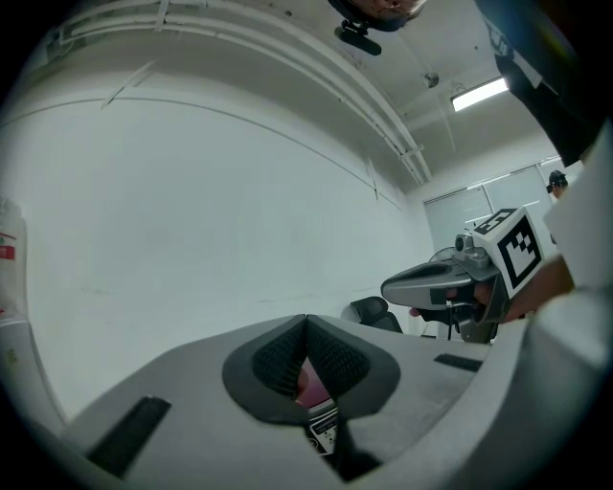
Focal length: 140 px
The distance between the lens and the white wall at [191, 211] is 53.5 centimetres.
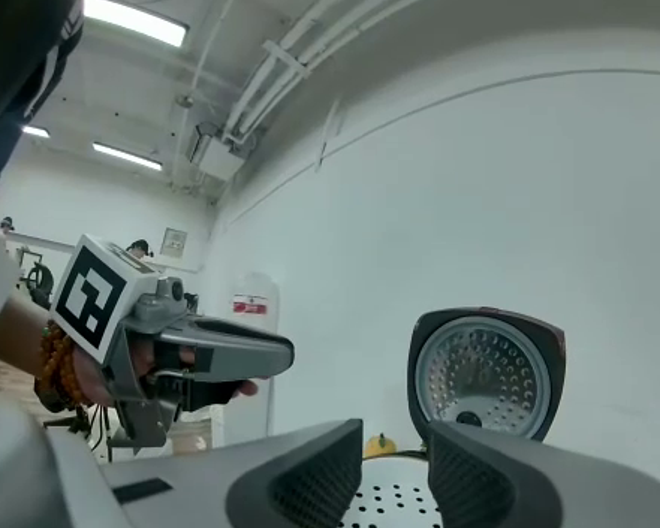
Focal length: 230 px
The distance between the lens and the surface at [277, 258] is 166.9 centimetres.
